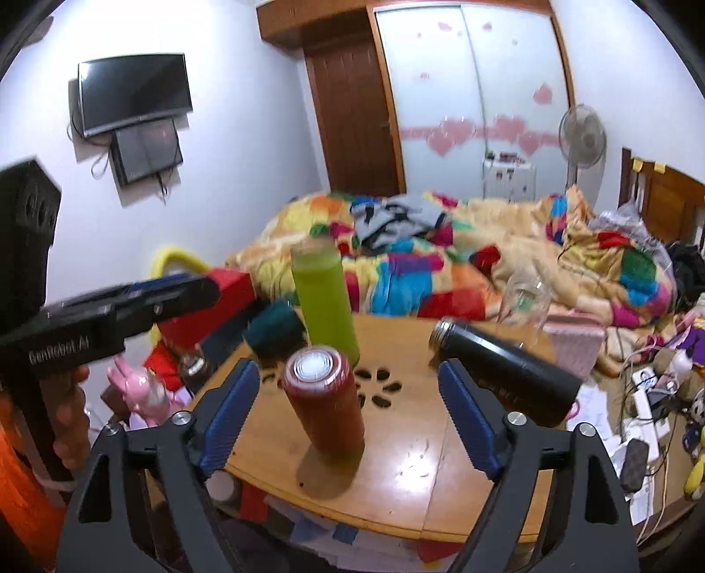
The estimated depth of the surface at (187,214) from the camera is 1.35 m.
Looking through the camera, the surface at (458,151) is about 1.81 m away.
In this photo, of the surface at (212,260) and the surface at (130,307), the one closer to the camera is the surface at (130,307).
